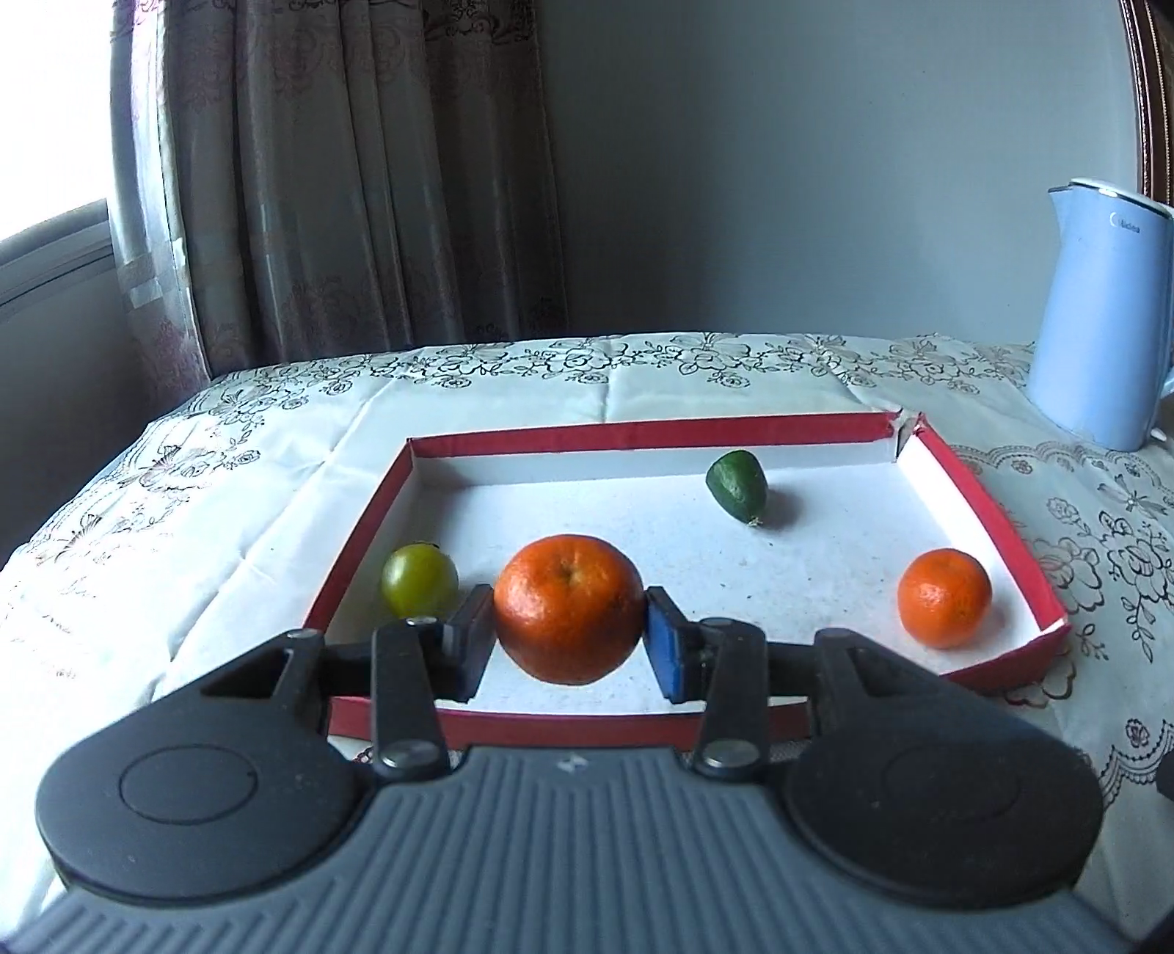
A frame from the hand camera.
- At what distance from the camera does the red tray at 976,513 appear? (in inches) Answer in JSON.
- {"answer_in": 9.0}
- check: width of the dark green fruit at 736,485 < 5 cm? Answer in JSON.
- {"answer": true}
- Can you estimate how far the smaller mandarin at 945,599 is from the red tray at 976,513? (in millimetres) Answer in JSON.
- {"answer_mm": 86}
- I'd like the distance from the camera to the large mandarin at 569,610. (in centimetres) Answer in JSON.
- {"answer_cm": 12.2}
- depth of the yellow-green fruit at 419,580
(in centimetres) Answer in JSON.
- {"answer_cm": 22.1}
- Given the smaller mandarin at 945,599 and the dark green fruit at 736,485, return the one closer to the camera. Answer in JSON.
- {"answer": "smaller mandarin"}
